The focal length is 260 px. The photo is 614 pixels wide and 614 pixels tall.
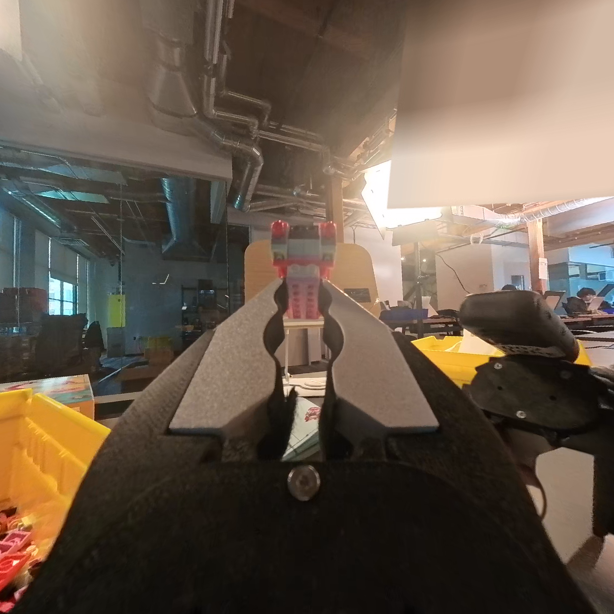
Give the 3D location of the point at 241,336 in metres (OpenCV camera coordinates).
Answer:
(-0.023, 0.011, 0.092)

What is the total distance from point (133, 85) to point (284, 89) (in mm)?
1423

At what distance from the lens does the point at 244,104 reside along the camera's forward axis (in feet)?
8.535

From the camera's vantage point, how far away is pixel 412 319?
2.398 metres

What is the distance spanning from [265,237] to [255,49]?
2.493 metres

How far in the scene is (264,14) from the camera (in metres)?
1.912

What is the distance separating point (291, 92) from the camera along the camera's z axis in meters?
2.609

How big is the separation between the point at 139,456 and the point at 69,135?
136.50 inches

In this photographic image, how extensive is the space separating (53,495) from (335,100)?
3442 millimetres

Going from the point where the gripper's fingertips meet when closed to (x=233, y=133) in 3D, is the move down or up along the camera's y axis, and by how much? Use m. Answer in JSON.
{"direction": "up", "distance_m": 1.871}

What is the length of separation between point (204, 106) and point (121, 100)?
0.865 metres

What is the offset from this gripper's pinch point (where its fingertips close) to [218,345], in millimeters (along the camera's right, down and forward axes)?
(-30, 28, -64)

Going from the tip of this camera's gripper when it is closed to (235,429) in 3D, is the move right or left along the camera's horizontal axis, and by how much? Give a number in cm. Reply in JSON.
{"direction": "left", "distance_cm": 1.8}

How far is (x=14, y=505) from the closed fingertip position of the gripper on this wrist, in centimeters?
33.6

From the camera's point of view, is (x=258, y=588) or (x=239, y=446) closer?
(x=258, y=588)

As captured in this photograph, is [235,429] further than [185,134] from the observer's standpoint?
No

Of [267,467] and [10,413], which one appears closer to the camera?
[267,467]

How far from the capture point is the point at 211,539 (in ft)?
0.141

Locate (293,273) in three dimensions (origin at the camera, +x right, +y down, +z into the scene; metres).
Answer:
(-0.007, -0.016, 0.125)

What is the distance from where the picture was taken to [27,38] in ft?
5.921

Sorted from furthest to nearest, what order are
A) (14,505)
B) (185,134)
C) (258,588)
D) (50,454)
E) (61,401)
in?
1. (185,134)
2. (61,401)
3. (14,505)
4. (50,454)
5. (258,588)

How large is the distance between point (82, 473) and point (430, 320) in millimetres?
2550

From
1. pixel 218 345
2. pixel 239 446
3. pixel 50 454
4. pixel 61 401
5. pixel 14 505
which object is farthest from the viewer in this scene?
pixel 61 401

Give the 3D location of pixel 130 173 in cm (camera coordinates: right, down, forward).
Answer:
(-217.7, -165.5, 318.5)

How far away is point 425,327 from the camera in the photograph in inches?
97.54

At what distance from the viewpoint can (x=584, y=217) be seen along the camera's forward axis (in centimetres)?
478.7

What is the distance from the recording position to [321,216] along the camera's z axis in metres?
4.664
